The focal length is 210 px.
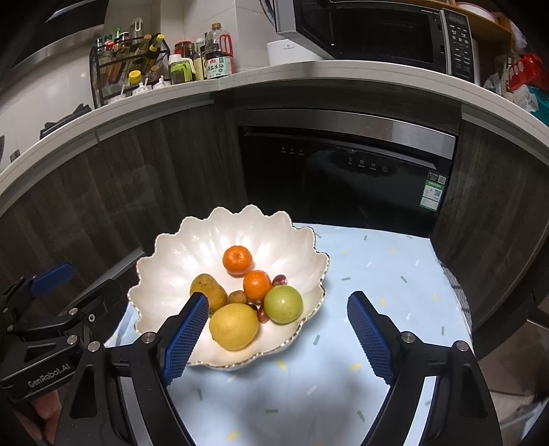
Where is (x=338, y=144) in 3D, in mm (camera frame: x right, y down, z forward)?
(140, -212, 436)

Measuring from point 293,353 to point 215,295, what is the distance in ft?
0.412

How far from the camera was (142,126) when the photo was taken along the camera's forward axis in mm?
386

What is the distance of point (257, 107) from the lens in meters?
0.498

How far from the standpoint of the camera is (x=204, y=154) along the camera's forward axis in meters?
0.577

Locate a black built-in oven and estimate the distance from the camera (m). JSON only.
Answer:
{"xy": [343, 172], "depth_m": 0.470}

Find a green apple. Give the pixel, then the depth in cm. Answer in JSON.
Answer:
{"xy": [283, 304], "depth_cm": 23.9}

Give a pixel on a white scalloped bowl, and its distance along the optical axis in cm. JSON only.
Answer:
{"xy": [172, 274], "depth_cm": 32.0}

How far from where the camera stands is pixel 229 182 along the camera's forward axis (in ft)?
2.322

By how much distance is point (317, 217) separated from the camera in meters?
0.607

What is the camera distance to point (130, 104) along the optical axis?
12.66 inches

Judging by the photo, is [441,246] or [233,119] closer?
[441,246]

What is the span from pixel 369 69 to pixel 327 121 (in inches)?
6.50

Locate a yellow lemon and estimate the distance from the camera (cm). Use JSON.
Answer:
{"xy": [234, 326], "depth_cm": 21.5}

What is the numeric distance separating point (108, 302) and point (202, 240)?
26.1cm

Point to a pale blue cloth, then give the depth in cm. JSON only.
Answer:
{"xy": [377, 274], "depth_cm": 31.7}

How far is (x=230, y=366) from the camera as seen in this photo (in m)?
0.164

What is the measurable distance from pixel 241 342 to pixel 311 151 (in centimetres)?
44.8

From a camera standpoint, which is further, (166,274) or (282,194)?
(282,194)

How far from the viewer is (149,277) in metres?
0.282

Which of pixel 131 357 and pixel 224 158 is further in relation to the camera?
pixel 224 158

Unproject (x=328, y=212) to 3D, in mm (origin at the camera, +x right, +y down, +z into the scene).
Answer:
(143, -69, 570)
